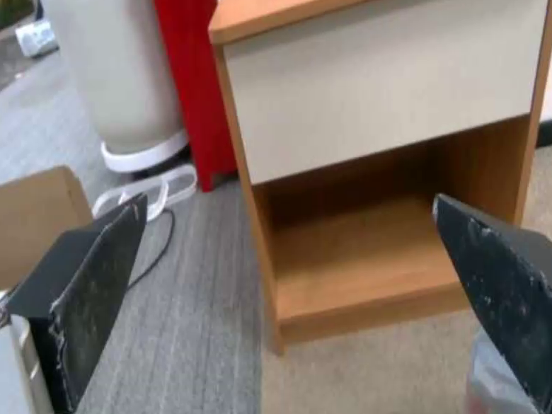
From the viewpoint of this photo, the spot at pixel (x=147, y=338) is 0.704 m away.
Looking through the camera, the spot at pixel (x=420, y=248) is about 0.634 m away.
In terms of distance to the camera, between the spot at pixel (x=138, y=4) and the spot at pixel (x=98, y=411) the larger belongs to the spot at pixel (x=138, y=4).
